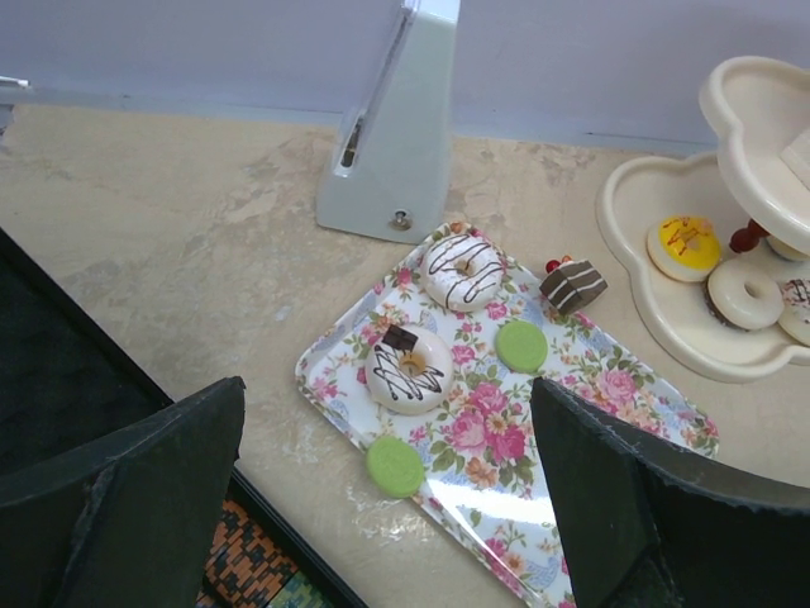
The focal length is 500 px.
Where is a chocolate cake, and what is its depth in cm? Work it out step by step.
Location: (572, 285)
Endpoints: (557, 267), (588, 303)
Size in pixels = sqrt((588 - 557)**2 + (303 - 267)**2) = 48 px
Real size ~ 4.1 cm
Distance from the camera = focal length * real size / size in pixels = 500 * 4.1 / 48 = 42.7 cm
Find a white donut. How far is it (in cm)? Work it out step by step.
Location: (462, 269)
Endpoints: (422, 272), (503, 272)
Size in pixels = 503 - 422 = 81 px
Real size ~ 6.8 cm
Distance from the camera = focal length * real size / size in pixels = 500 * 6.8 / 81 = 42.0 cm
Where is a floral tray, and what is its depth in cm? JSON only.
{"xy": [485, 490], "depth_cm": 36.4}
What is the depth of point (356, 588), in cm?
32.6
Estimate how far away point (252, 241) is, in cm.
42.3
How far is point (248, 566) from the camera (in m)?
0.281
